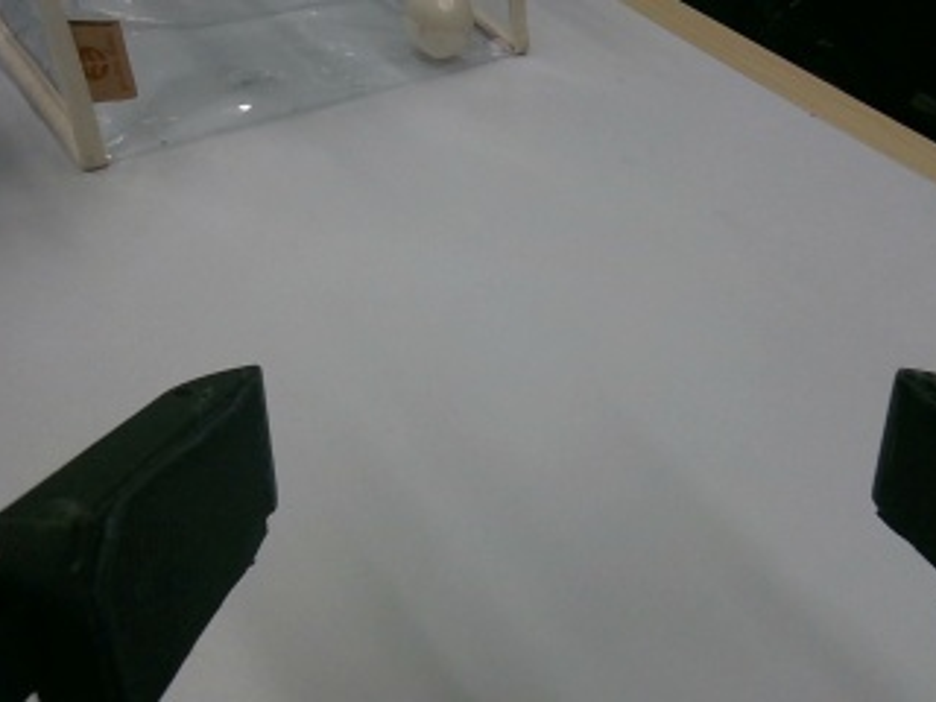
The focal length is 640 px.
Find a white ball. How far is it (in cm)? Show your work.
Position in the image: (446, 33)
Opposite edges: (408, 30), (469, 30)
Size in pixels = 469 - 408 = 61 px
True size ≈ 3.4 cm
Distance = focal length * true size / size in pixels = 640 * 3.4 / 61 = 35.7 cm
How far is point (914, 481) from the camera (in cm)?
8.3
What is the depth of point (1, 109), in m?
0.289
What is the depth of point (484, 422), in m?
0.214
